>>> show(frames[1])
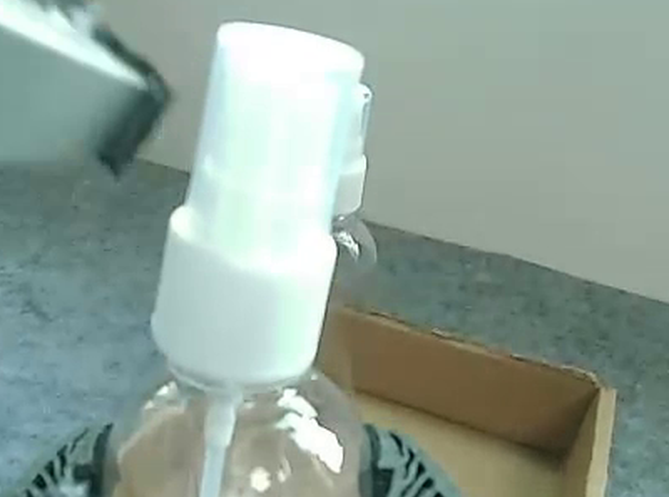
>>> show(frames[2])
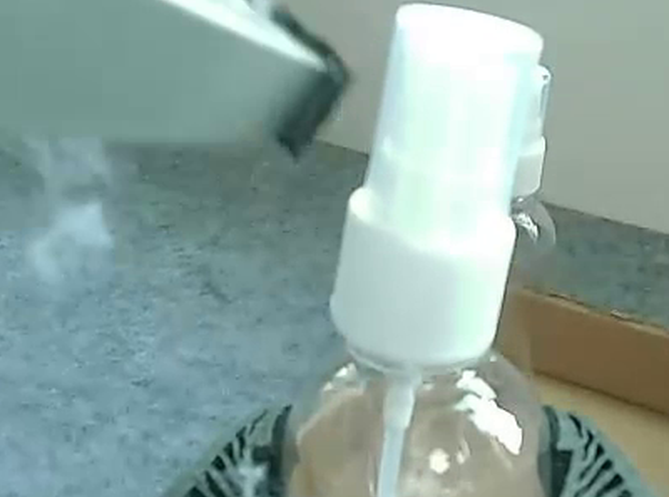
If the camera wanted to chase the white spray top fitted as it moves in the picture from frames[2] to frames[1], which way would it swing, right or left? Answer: Left
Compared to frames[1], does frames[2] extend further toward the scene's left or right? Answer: Left
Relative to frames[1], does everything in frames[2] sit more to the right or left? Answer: Right
